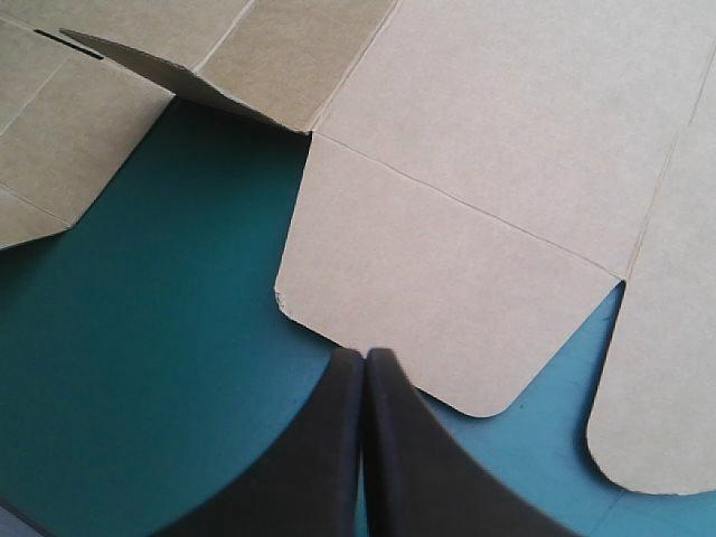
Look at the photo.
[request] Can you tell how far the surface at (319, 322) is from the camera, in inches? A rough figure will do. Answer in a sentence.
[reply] From the viewpoint of this photo, the surface at (319, 322) is 11 inches away.
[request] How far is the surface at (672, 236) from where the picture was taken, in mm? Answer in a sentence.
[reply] The range from the camera to the surface at (672, 236) is 289 millimetres.
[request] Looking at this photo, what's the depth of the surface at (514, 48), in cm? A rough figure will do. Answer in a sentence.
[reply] The distance between the lens and the surface at (514, 48) is 35 centimetres.
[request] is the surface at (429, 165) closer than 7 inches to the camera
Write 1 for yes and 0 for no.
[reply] 0
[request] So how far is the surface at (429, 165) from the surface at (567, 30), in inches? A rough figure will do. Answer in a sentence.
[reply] A string stretched from the surface at (429, 165) to the surface at (567, 30) would measure 5 inches.
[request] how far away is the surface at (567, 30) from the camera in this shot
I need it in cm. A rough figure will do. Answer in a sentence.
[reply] The camera is separated from the surface at (567, 30) by 35 centimetres.
